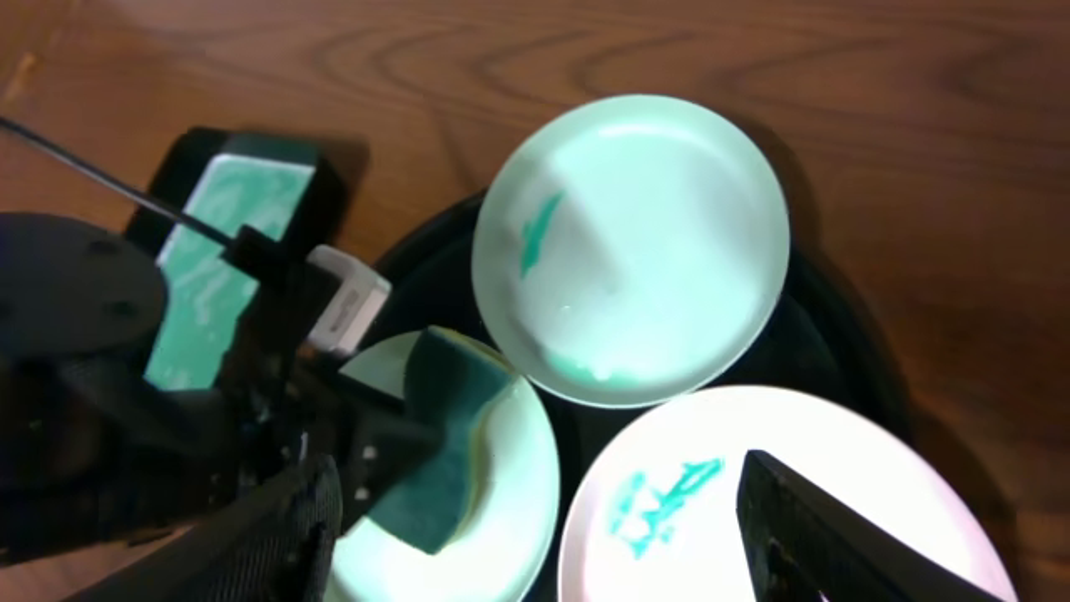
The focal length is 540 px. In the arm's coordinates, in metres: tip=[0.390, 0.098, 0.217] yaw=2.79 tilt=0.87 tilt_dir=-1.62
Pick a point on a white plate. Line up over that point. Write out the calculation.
White plate: at (726, 420)
Spot straight below the gripper: (668, 515)
Gap right in the image ≈ 0.033 m
Gap up in the image ≈ 0.045 m
Image right, in the arm's axes = (cos(yaw), sin(yaw)) = (cos(2.79), sin(2.79)) = (-0.939, 0.344)
Image up, in the arm's axes = (-sin(yaw), cos(yaw)) = (-0.344, -0.939)
Move = gap right × image right + gap up × image up = 0.033 × (-0.939, 0.344) + 0.045 × (-0.344, -0.939) = (-0.046, -0.031) m
Goal = tip + move = (0.390, 0.098) + (-0.046, -0.031) = (0.344, 0.067) m
Length of the move = √((-0.046)² + (-0.031)²) = 0.055 m
Lined up to begin with (within 0.02 m)? 0.055 ≥ 0.02, so no
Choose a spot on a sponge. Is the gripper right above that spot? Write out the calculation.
Sponge: at (458, 378)
Spot straight below the gripper: (668, 515)
Gap right in the image ≈ -0.110 m
Gap up in the image ≈ 0.073 m
Image right, in the arm's axes = (cos(yaw), sin(yaw)) = (cos(2.79), sin(2.79)) = (-0.939, 0.344)
Image up, in the arm's axes = (-sin(yaw), cos(yaw)) = (-0.344, -0.939)
Move = gap right × image right + gap up × image up = -0.110 × (-0.939, 0.344) + 0.073 × (-0.344, -0.939) = (0.078, -0.106) m
Goal = tip + move = (0.390, 0.098) + (0.078, -0.106) = (0.468, -0.008) m
Length of the move = √(0.078² + (-0.106)²) = 0.132 m
Lined up (within 0.02 m)? 0.132 ≥ 0.02, so no
